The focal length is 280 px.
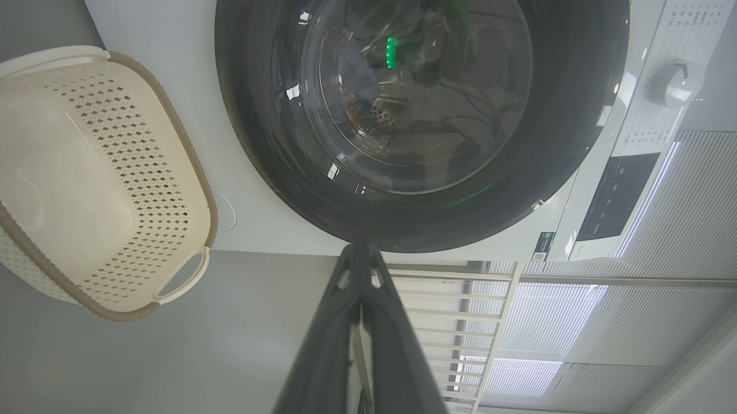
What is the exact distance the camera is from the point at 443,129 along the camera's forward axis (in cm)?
39.3

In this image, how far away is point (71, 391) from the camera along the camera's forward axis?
0.346 m

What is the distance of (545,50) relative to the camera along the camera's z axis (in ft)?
0.956

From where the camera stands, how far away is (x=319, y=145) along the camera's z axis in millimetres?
411

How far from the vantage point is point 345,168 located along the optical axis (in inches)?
16.98

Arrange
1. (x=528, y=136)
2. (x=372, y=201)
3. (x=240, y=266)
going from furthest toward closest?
(x=240, y=266), (x=372, y=201), (x=528, y=136)

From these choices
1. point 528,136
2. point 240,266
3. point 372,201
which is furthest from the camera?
point 240,266

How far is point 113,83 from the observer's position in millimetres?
324

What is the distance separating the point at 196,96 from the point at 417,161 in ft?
1.098

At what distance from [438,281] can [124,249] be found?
155.7 cm

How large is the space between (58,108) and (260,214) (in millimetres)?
299

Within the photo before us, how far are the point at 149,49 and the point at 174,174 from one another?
0.577 feet

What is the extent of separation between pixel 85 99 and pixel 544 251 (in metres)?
0.687

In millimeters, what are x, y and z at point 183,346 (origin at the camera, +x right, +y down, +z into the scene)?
(-364, 284, 546)

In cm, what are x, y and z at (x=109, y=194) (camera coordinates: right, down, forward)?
(-39.4, -1.4, 41.4)

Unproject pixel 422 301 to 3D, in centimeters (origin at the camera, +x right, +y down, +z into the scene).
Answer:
(35.7, 63.6, 182.5)

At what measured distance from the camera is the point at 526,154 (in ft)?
1.143

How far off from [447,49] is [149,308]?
1.589 feet

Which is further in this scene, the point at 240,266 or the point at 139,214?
the point at 240,266

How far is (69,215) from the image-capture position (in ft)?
1.180

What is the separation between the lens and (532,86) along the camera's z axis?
1.050ft

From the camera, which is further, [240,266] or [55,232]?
[240,266]

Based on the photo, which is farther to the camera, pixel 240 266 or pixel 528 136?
pixel 240 266
